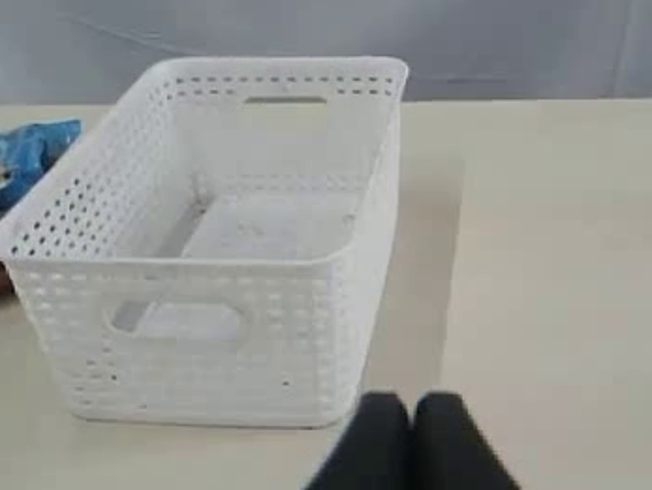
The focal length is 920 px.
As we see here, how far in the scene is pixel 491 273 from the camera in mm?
483

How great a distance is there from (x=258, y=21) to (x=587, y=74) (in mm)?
367

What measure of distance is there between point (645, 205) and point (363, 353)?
0.214 meters

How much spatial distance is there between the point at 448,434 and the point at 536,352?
33.3 centimetres

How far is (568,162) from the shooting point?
0.580 metres

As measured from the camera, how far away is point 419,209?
1.793 ft

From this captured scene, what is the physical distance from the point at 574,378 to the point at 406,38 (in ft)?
2.192

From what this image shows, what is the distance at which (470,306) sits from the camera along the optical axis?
46.0 cm

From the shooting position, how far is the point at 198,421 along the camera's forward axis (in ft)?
1.324

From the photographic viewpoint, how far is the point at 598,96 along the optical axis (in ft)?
3.364

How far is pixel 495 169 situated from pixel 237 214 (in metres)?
0.165

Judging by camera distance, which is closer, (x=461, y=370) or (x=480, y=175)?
(x=461, y=370)

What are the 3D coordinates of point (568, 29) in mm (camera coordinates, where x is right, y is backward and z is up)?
(262, -987, 234)

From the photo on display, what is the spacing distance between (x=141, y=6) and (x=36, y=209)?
66.4 centimetres

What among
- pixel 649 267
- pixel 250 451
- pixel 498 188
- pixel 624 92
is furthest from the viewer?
pixel 624 92

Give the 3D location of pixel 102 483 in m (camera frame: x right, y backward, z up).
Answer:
(-0.090, -0.383, -0.096)

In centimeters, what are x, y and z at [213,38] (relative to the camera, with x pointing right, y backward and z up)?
(-12.3, -102.5, 22.7)

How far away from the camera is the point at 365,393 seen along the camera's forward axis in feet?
1.356

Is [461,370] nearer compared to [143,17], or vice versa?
[461,370]

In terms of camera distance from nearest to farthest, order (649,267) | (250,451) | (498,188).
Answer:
(250,451) → (649,267) → (498,188)

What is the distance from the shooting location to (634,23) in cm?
96.1

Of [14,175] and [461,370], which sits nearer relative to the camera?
[461,370]

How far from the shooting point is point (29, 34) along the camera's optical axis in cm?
103.6
